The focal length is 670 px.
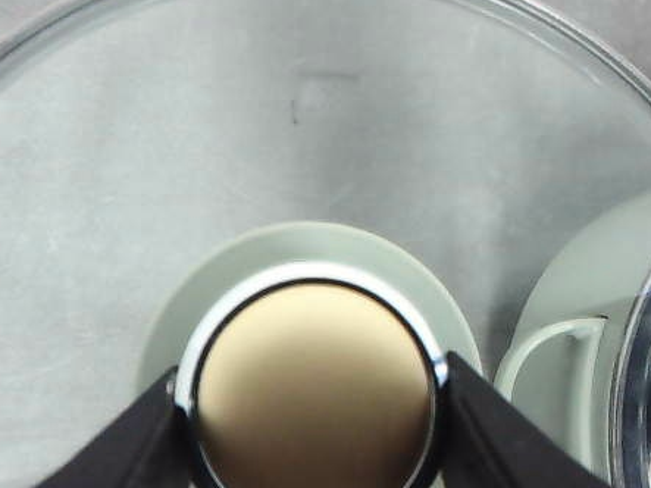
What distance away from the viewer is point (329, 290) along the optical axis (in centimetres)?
10.2

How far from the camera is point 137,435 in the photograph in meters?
0.088

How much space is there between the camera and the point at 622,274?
26.2 centimetres

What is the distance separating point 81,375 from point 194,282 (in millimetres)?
287

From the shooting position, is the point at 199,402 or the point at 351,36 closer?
the point at 199,402

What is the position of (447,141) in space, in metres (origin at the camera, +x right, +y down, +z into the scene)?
(0.073, -0.061, 0.397)

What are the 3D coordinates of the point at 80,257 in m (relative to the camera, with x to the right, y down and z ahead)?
(-0.140, 0.008, 0.381)

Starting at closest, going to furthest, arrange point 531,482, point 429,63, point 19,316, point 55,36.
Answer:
point 531,482
point 55,36
point 19,316
point 429,63

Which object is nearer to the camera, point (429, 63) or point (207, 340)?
point (207, 340)

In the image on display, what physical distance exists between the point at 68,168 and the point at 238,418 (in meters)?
0.328

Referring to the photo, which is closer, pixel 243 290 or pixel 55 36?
pixel 243 290

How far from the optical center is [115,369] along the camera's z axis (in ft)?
1.220

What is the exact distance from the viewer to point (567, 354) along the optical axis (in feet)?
0.862

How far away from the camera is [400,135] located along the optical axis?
1.302 ft

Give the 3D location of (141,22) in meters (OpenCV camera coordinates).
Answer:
(-0.112, -0.136, 0.404)

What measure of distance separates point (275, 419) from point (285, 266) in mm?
23

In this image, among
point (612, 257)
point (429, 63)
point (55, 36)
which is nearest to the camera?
point (55, 36)

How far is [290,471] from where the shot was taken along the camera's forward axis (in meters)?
0.098

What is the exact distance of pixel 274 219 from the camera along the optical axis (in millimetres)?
388

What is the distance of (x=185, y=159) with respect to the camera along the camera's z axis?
0.391m

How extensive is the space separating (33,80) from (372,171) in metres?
0.210

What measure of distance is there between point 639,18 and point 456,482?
39.8 centimetres

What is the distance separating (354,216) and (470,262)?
0.072 meters
